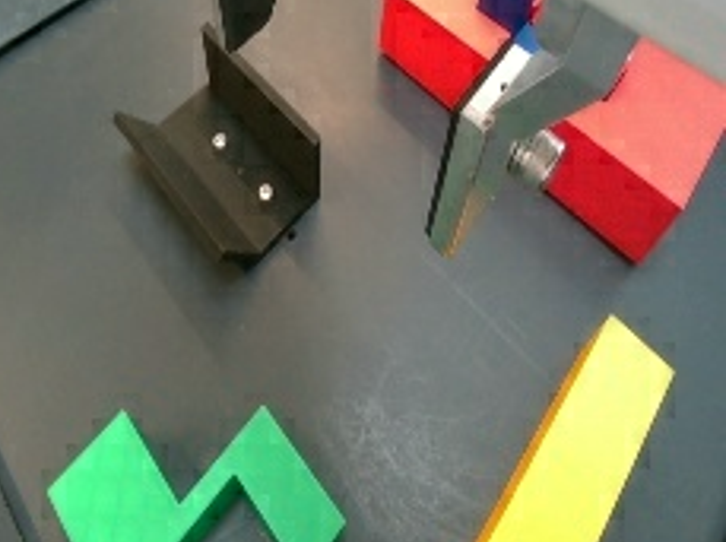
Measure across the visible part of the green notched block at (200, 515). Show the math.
Real span ~ 13.4 cm
Endpoints: (62, 519), (338, 513)
Apparent span = sqrt((338 - 62)**2 + (519 - 513)**2) = 276 px
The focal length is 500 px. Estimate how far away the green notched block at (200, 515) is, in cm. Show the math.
Distance from the camera = focal length * real span / apparent span = 500 * 13.4 / 276 = 24.3 cm
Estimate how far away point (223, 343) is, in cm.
31.0
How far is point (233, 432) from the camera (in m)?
0.287
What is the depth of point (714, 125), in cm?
31.9
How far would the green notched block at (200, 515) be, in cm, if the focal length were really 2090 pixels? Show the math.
Distance from the camera = focal length * real span / apparent span = 2090 * 13.4 / 276 = 101.5 cm
